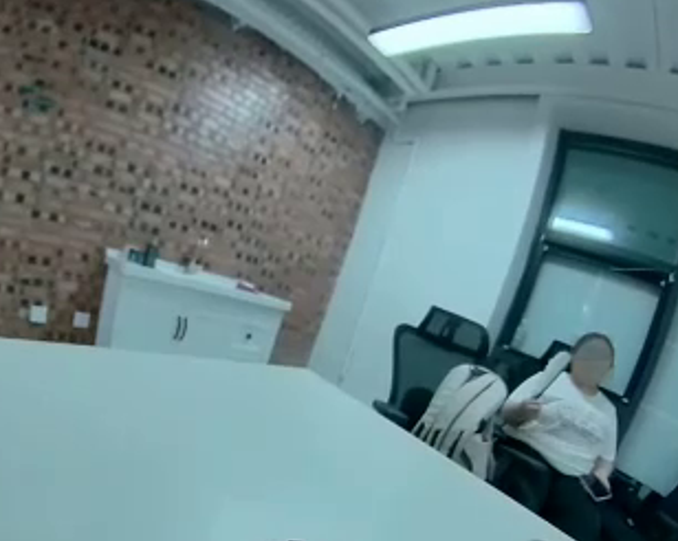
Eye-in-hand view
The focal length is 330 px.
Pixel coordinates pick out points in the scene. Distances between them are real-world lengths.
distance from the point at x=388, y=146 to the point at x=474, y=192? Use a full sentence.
Going straight from the point at x=388, y=146 to the point at x=474, y=192 covers 0.94 metres.
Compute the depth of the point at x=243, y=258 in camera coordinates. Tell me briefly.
The depth at the point at x=243, y=258 is 2.27 metres.
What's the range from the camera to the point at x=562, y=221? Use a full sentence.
The camera's distance to the point at x=562, y=221 comes out to 2.24 metres.
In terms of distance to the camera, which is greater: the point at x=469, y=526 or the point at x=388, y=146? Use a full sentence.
Given the point at x=469, y=526 and the point at x=388, y=146, the farther one from the lens is the point at x=388, y=146.
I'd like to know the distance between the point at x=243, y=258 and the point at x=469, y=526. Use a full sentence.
A straight line from the point at x=243, y=258 to the point at x=469, y=526 would be 2.19 metres long.
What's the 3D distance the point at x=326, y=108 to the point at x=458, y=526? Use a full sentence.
Taking depth into account, the point at x=326, y=108 and the point at x=458, y=526 are 2.74 metres apart.
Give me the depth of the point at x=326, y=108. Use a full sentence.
The point at x=326, y=108 appears at a camera distance of 2.57 metres.
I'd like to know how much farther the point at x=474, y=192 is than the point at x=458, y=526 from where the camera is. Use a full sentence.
The point at x=474, y=192 is more remote from the camera than the point at x=458, y=526 by 2.09 metres.
